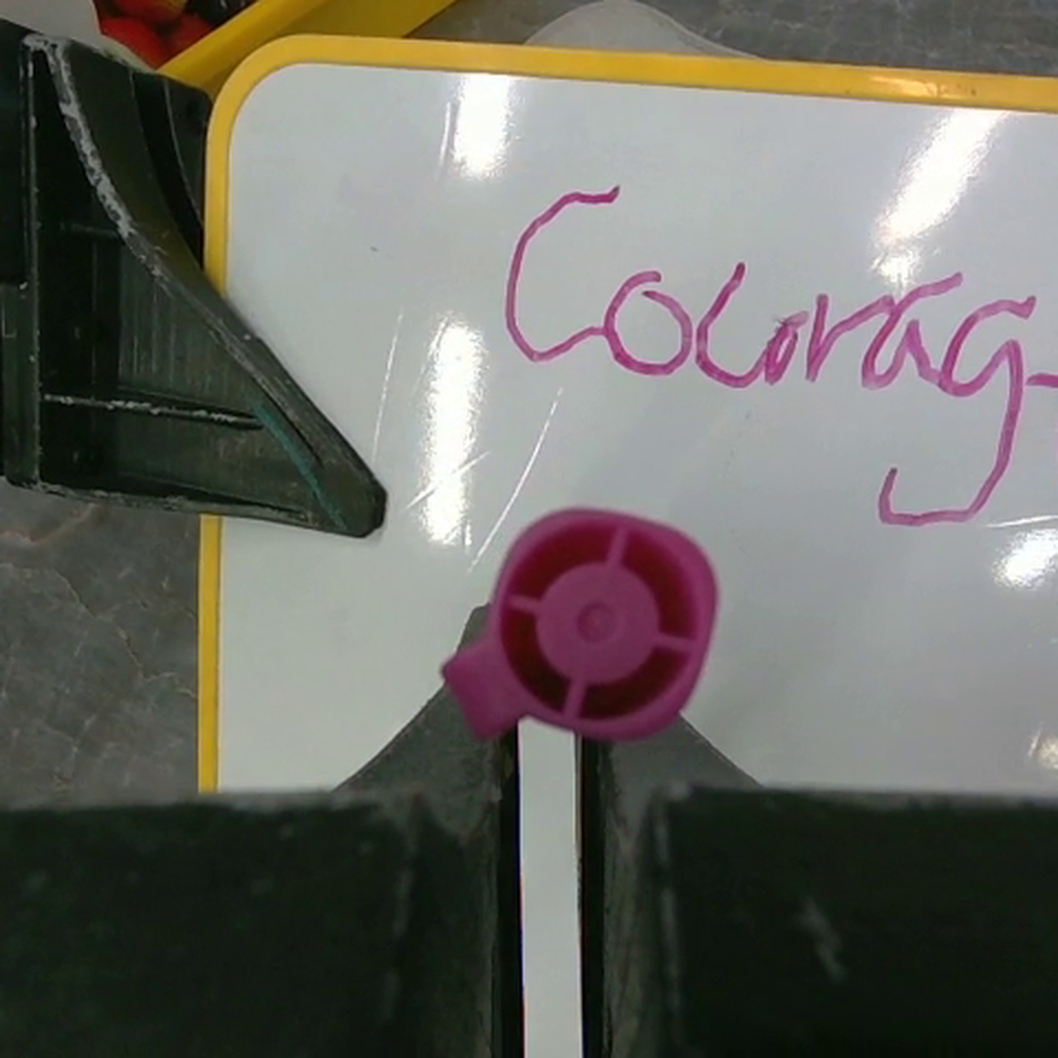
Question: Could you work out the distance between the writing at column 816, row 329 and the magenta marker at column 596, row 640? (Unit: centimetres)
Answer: Just about 13.0 cm.

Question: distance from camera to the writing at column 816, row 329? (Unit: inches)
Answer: About 6.9 in.

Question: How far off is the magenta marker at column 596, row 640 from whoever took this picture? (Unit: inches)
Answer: I'd say 2.6 in.

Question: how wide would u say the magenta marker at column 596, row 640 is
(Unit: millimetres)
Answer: Something like 17 mm.

